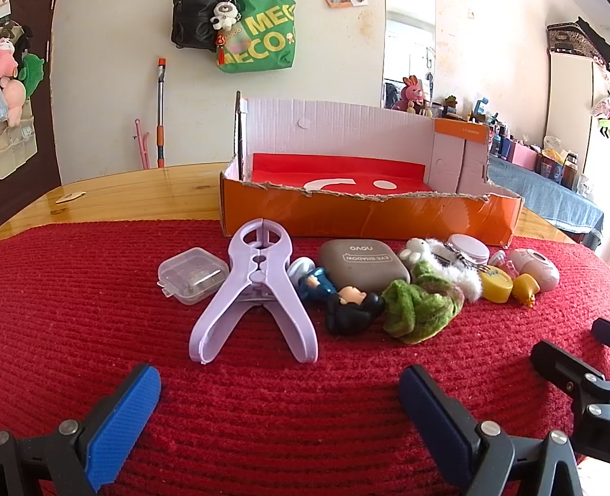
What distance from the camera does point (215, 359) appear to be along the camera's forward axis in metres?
0.113

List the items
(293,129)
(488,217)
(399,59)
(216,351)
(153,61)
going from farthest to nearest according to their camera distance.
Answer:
(399,59) → (153,61) → (293,129) → (488,217) → (216,351)

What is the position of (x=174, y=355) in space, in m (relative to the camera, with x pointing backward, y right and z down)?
(-0.112, -0.058, 0.047)

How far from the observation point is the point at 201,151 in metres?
1.277

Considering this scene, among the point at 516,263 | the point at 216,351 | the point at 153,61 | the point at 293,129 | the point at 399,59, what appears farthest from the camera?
the point at 399,59

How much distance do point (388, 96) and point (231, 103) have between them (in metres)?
0.761

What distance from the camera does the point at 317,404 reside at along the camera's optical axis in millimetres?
98

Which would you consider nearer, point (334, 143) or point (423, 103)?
point (334, 143)

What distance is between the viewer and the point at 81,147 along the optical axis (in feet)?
3.696

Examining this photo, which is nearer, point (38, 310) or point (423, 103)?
point (38, 310)

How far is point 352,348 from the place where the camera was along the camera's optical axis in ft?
0.408

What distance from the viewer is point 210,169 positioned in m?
0.449

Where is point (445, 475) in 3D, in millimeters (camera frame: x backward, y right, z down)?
(-57, 43, 63)

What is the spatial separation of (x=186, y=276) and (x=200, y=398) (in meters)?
0.070

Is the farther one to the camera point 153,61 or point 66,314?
point 153,61

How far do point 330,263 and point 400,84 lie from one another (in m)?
1.464

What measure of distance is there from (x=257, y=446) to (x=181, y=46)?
141.3 centimetres

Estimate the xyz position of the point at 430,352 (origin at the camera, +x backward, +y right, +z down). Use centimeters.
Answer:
(-12.4, 6.2, 4.9)

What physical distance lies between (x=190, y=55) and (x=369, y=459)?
1483 mm

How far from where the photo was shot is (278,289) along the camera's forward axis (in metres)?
0.133

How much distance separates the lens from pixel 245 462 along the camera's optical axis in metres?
0.074

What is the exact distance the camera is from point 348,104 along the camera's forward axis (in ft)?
1.203

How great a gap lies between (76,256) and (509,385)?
0.305 meters
